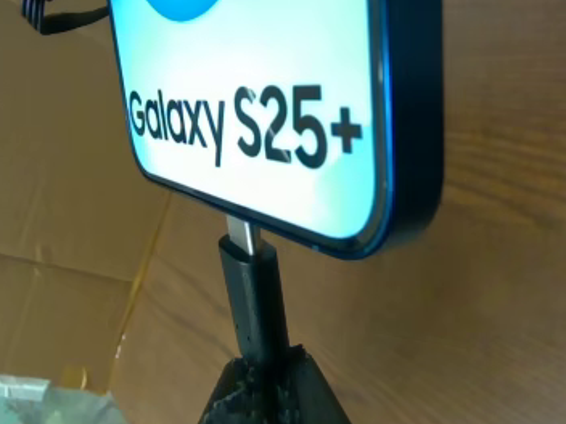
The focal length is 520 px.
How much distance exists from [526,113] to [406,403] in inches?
9.95

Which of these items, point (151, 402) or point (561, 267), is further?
point (151, 402)

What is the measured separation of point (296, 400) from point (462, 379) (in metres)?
0.36

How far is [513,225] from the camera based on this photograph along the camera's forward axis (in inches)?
15.85

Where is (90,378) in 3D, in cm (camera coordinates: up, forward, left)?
(-29.5, 90.6, 34.1)

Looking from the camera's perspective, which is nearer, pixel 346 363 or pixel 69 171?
pixel 346 363

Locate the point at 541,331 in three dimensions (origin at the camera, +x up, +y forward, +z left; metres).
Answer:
(-0.082, 0.364, -0.175)

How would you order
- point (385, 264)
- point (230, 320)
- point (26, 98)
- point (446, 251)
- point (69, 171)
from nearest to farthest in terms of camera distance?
point (446, 251), point (385, 264), point (230, 320), point (26, 98), point (69, 171)

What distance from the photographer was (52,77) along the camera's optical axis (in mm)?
779

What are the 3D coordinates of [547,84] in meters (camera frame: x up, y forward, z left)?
(0.099, 0.413, -0.205)

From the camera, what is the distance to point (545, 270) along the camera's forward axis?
374 millimetres

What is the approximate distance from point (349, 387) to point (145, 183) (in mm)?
545

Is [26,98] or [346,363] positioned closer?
[346,363]

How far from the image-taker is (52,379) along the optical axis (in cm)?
87.6

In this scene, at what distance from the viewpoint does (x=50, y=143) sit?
80.0 cm

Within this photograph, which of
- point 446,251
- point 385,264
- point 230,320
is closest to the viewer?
point 446,251

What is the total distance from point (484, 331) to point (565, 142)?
151 millimetres

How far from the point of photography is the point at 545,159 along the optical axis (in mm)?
397

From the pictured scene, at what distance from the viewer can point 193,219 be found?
0.82 m

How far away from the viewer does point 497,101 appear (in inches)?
17.48

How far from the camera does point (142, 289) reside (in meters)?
0.91

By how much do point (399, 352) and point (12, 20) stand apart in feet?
2.29

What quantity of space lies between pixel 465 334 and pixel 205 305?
402mm
